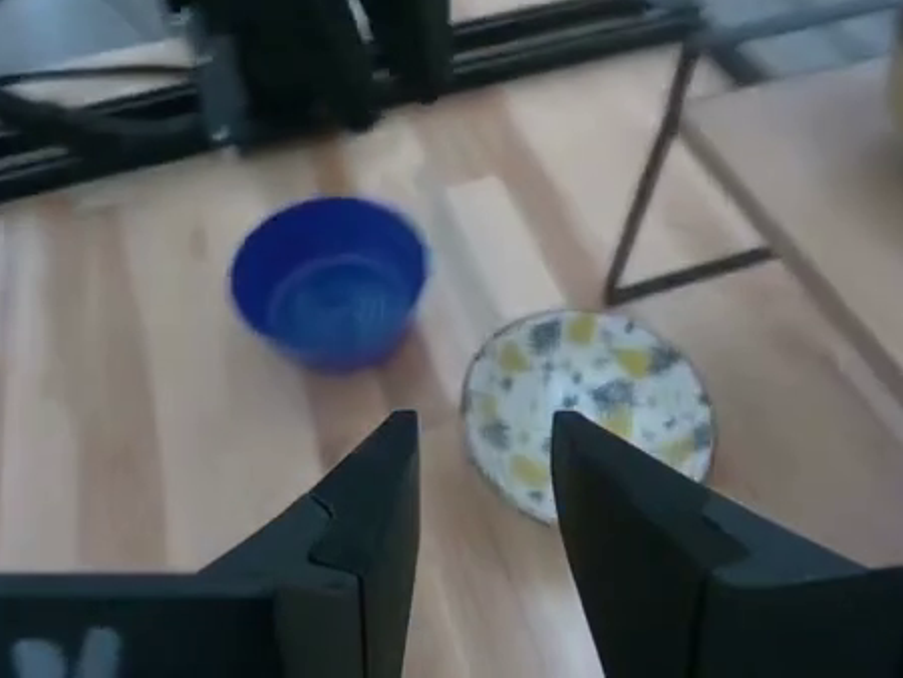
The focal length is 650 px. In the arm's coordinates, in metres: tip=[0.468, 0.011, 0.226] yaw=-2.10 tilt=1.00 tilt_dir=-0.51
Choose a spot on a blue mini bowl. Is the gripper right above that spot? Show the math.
Blue mini bowl: pixel (330, 259)
Going straight down, the gripper lands at: (459, 665)
Offset right in the image ≈ -0.081 m
Offset up in the image ≈ 0.243 m
Image right, in the arm's axes = (cos(yaw), sin(yaw)) = (cos(-2.10), sin(-2.10)) = (-0.505, -0.863)
Image up, in the arm's axes = (-sin(yaw), cos(yaw)) = (0.863, -0.505)
Move = offset right * image right + offset up * image up = -0.081 * (-0.505, -0.863) + 0.243 * (0.863, -0.505) = (0.251, -0.053) m
Target = tip + move = (0.468, 0.011) + (0.251, -0.053) = (0.719, -0.042) m
Length of the move = sqrt(0.251^2 + (-0.053)^2) = 0.257 m
Lined up (within 0.02 m)? 0.257 >= 0.02, so no
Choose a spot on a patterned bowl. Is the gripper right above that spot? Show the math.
Patterned bowl: pixel (566, 360)
Going straight down, the gripper lands at: (459, 665)
Offset right in the image ≈ 0.062 m
Offset up in the image ≈ 0.146 m
Image right, in the arm's axes = (cos(yaw), sin(yaw)) = (cos(-2.10), sin(-2.10)) = (-0.505, -0.863)
Image up, in the arm's axes = (-sin(yaw), cos(yaw)) = (0.863, -0.505)
Move = offset right * image right + offset up * image up = 0.062 * (-0.505, -0.863) + 0.146 * (0.863, -0.505) = (0.095, -0.127) m
Target = tip + move = (0.468, 0.011) + (0.095, -0.127) = (0.563, -0.116) m
Length of the move = sqrt(0.095^2 + (-0.127)^2) = 0.159 m
Lined up (within 0.02 m)? 0.159 >= 0.02, so no
